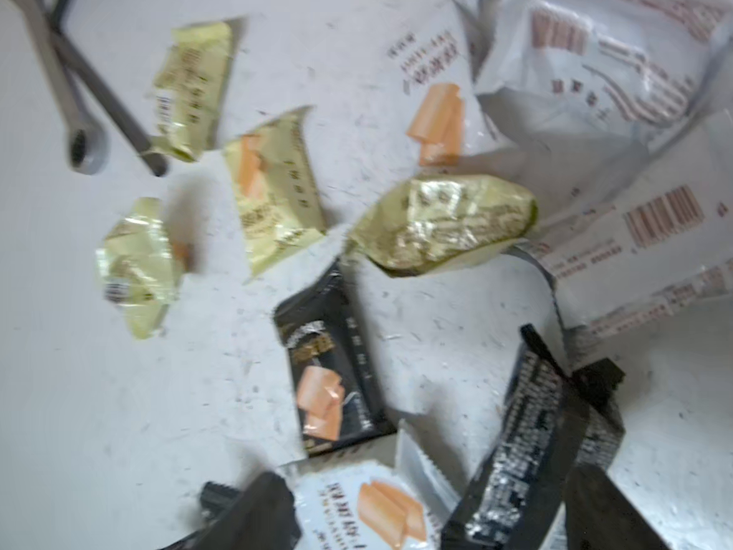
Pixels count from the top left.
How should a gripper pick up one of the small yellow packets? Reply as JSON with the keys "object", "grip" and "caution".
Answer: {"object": "small yellow packet", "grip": "close the fingers gently across the middle of the packet", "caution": "avoid squeezing hard, as the contents may break or the wrapper may tear"}
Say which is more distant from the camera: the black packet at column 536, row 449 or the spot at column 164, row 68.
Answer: The spot at column 164, row 68, I'd say.
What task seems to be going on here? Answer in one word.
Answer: Sorting
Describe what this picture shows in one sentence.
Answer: Several small wrapped packets in yellow, black and white lie scattered on a white surface, with metal tool-like handles at the top left and dark gripper fingers at the bottom edge.
